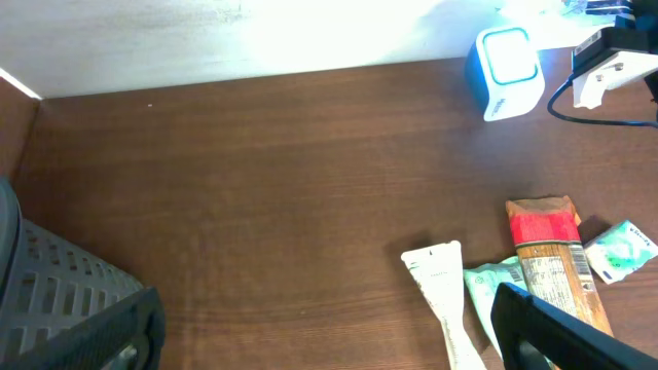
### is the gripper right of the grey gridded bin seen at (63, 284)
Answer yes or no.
yes

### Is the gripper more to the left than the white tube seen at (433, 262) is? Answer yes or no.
yes

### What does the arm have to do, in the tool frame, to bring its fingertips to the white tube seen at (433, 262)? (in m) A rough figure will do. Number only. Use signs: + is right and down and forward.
0.13, 0.21, 0.28

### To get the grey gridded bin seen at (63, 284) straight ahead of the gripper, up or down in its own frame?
down

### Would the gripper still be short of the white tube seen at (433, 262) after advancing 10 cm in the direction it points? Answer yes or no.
yes

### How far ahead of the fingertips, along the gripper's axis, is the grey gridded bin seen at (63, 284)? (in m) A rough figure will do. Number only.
0.14

